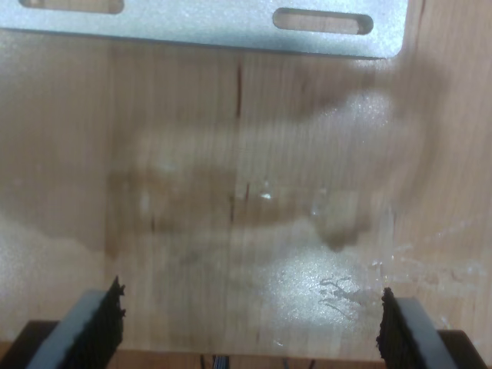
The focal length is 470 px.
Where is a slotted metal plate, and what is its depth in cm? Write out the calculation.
Position in the image: (207, 28)
Opposite edges: (9, 28), (403, 28)
Size in pixels = 403 − 9 = 394 px
True size ≈ 12.3 cm
Distance = focal length × true size / size in pixels = 470 × 12.3 / 394 = 14.7 cm
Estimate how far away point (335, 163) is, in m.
0.165
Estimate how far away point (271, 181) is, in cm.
16.5
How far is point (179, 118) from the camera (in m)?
0.158
